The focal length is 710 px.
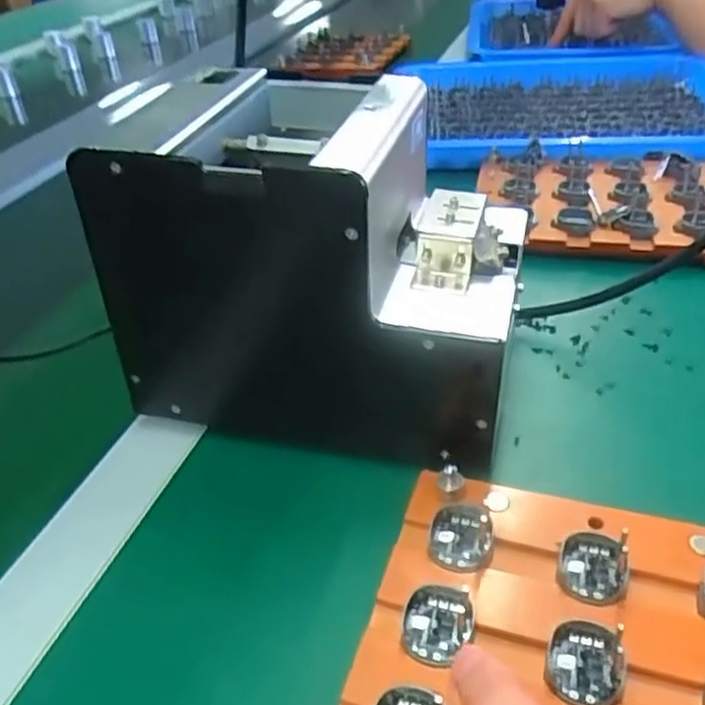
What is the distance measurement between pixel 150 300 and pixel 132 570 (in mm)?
127

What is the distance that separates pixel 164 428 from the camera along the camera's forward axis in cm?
36.0

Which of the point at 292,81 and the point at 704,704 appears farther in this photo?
the point at 292,81

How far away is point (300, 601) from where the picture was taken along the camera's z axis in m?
0.336

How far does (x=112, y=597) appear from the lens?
32.8 centimetres

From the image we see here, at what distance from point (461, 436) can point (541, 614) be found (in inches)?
3.51

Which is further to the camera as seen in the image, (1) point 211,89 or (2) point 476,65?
(2) point 476,65

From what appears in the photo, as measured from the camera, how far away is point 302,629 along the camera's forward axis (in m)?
0.332

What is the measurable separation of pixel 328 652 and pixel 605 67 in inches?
27.25

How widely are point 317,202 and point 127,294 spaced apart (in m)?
0.104

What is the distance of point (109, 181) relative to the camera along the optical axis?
0.287 m

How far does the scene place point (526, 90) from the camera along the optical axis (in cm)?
74.7

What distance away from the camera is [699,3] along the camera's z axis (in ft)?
2.544

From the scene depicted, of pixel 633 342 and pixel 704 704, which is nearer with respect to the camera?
pixel 704 704

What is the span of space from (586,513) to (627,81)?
1.947ft

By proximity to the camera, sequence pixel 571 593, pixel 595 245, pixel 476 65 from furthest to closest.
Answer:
pixel 476 65, pixel 595 245, pixel 571 593

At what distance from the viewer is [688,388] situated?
14.89 inches

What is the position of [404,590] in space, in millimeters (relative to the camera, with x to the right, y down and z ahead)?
(19, 89, 267)

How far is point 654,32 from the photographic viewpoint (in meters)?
0.810

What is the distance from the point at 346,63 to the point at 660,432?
76.3 cm

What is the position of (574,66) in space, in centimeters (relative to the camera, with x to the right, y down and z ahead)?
(24.3, -31.4, 78.3)

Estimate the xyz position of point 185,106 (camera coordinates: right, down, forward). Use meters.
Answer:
(-0.085, -0.126, 0.365)

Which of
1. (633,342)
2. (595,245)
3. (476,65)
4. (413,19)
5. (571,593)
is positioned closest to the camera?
(571,593)
